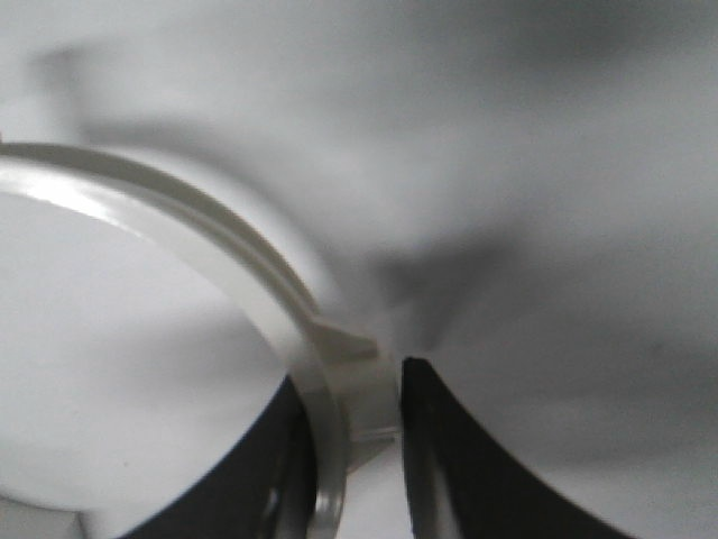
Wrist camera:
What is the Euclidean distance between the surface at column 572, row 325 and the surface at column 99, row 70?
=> My estimate is 11.9 cm.
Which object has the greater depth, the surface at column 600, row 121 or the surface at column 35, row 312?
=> the surface at column 35, row 312
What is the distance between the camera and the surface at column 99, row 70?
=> 11.8 cm from the camera.
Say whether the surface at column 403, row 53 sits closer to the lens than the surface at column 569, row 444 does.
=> yes
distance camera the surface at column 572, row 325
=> I'd say 12.9 cm.
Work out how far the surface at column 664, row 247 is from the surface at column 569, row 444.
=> Looks like 5.3 cm.
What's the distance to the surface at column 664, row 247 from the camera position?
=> About 12.2 cm.
